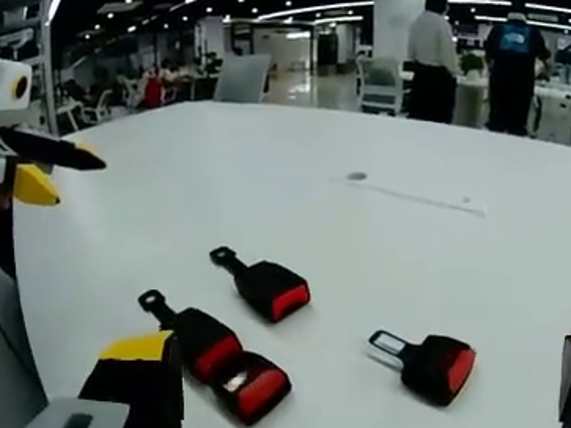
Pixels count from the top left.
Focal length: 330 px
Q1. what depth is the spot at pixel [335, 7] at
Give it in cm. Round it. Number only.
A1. 537

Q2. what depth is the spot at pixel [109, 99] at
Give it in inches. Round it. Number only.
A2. 182

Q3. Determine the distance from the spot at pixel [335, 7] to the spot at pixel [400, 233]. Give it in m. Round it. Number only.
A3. 6.34

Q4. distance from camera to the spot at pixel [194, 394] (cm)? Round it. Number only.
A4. 24

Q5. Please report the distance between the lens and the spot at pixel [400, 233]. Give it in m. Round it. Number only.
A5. 0.43

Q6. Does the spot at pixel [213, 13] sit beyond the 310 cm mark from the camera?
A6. Yes.

